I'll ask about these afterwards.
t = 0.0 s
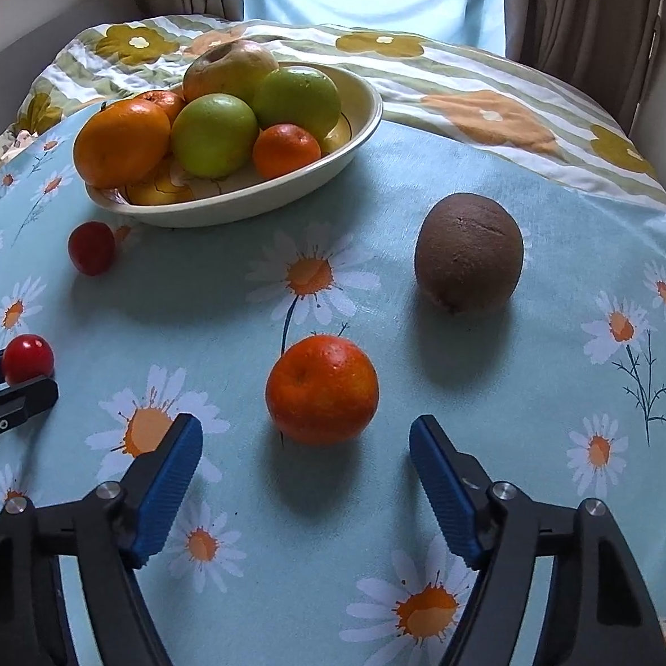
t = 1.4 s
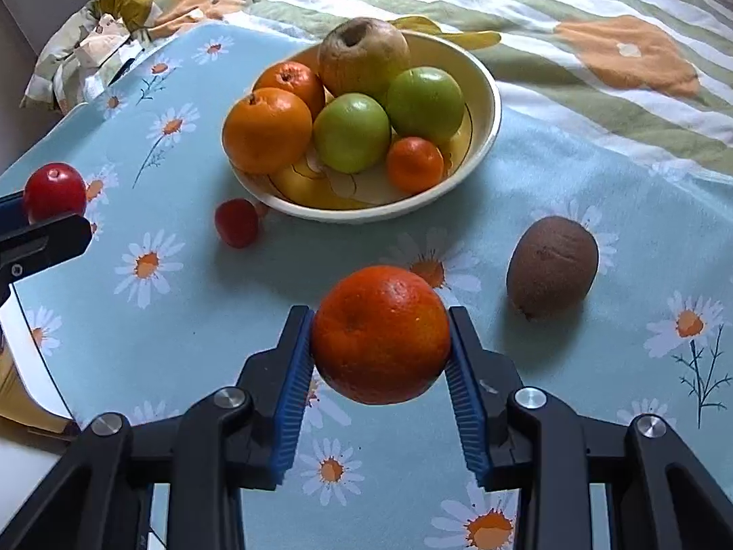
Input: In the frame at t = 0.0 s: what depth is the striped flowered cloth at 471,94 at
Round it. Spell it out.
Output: Fifty-six centimetres
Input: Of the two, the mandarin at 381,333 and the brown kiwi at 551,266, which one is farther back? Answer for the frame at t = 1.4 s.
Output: The brown kiwi
